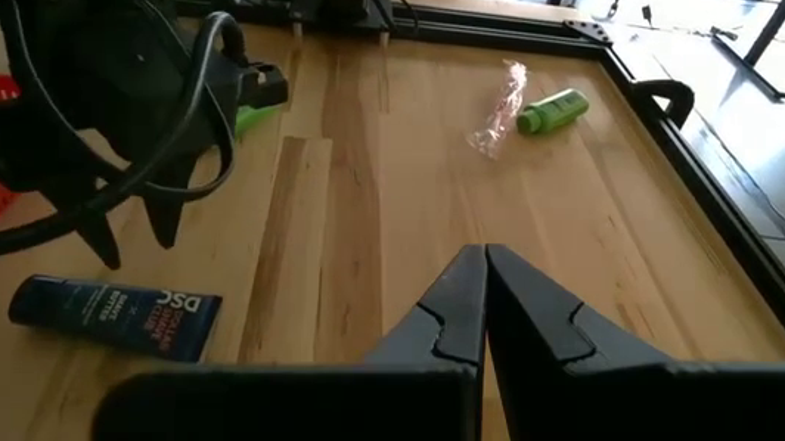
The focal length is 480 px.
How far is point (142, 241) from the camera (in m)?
0.336
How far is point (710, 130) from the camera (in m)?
2.359
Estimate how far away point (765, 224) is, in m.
1.862
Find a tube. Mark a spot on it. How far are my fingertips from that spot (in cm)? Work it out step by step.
Where the fingertips would meet: at (491, 258), depth ≈ 10.9 cm
Tube: at (112, 314), depth ≈ 27.3 cm
Ahead = object depth − fingertip depth = 27.3 − 10.9 = 16.4 cm
Right of the fingertips ≈ -20.3 cm
Down from the fingertips ≈ 6.1 cm
Distance = √(ahead² + right² + down²) = √(16.4² + (-20.3)² + 6.1²) = 26.8 cm
